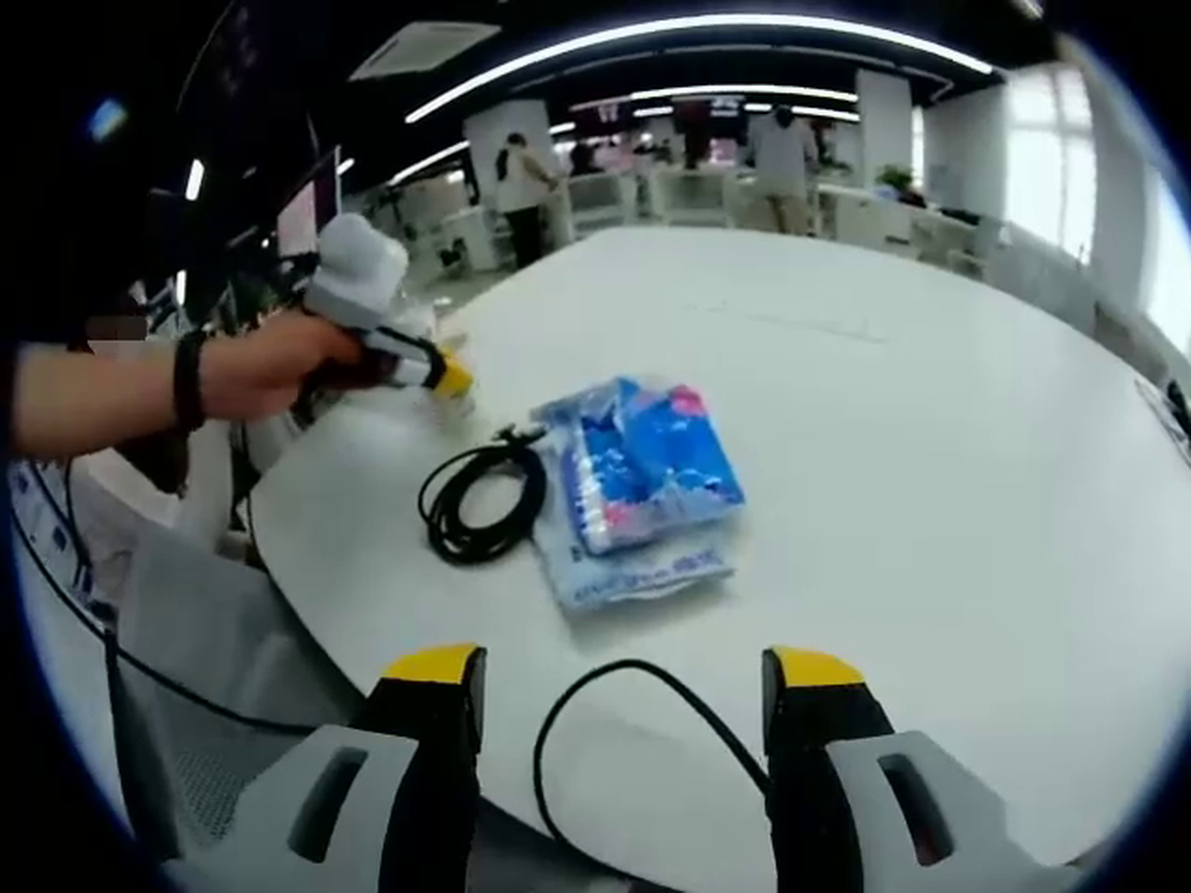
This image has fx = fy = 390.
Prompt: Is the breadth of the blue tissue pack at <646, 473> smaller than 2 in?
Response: no

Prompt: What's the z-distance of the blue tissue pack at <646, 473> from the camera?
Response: Approximately 24.9 cm.

